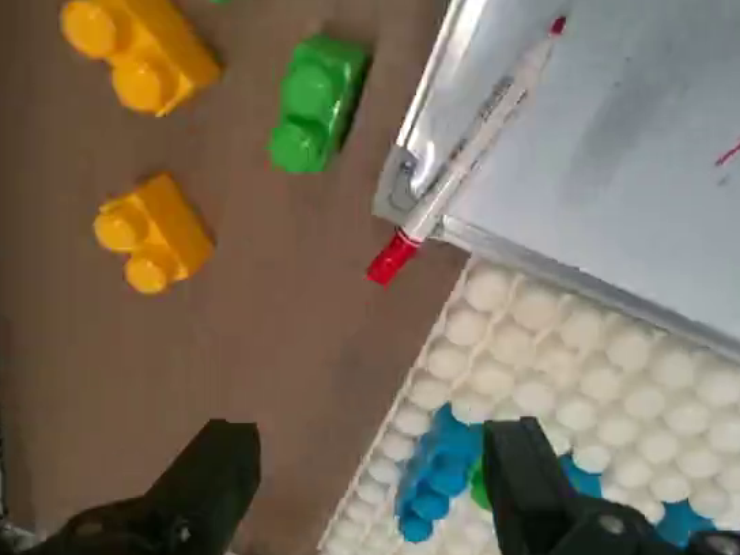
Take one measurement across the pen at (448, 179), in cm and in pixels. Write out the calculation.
True size ≈ 17.1 cm
Endpoints: (377, 282), (562, 17)
Apparent size = sqrt((562 - 377)^2 + (282 - 17)^2) = 323 px
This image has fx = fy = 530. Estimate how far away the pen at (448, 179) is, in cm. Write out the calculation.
Distance = focal length * true size / apparent size = 530 * 17.1 / 323 = 28.1 cm
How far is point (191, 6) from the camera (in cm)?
29.1
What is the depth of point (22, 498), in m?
0.602
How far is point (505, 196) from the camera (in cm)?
29.0
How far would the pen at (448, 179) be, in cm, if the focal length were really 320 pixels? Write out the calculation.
Distance = focal length * true size / apparent size = 320 * 17.1 / 323 = 16.9 cm
